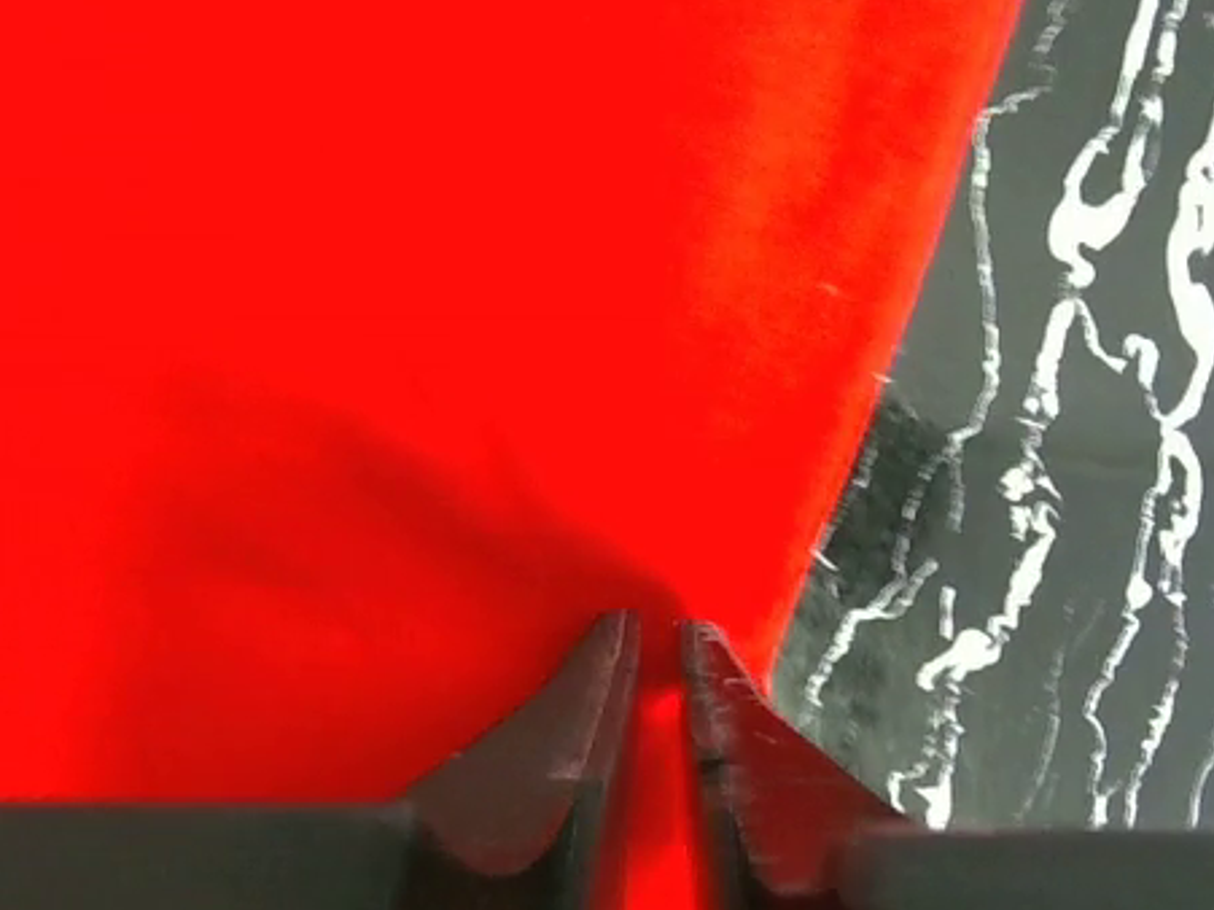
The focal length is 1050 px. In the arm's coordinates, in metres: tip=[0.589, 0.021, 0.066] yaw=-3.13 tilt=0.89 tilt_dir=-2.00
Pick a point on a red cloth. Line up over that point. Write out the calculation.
Red cloth: at (356, 273)
Going straight down, the gripper lands at: (655, 646)
Error right in the image ≈ -0.040 m
Error up in the image ≈ 0.049 m
Image right, in the arm's axes = (cos(yaw), sin(yaw)) = (cos(-3.13), sin(-3.13)) = (-1.000, -0.012)
Image up, in the arm's axes = (-sin(yaw), cos(yaw)) = (0.012, -1.000)
Move = error right × image right + error up × image up = -0.040 × (-1.000, -0.012) + 0.049 × (0.012, -1.000) = (0.041, -0.049) m
New position = tip + move = (0.589, 0.021) + (0.041, -0.049) = (0.630, -0.028) m
Distance to move = √(0.041² + (-0.049)²) = 0.064 m
Already lined up (within 0.02 m)? 0.064 ≥ 0.02, so no
